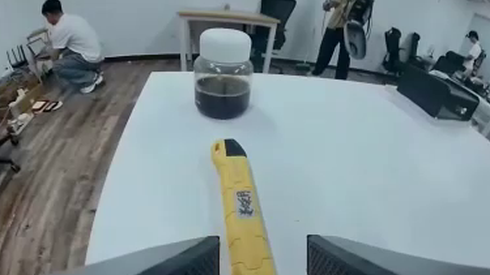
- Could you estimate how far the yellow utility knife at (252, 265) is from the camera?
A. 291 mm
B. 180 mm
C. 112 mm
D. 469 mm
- C
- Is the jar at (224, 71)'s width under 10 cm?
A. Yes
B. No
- A
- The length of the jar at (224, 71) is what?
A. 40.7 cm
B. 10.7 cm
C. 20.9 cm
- B
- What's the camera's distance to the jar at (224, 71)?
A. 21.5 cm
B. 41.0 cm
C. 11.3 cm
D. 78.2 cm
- A
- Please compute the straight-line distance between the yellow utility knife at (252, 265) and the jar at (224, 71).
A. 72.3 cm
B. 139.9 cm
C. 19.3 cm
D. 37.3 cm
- C
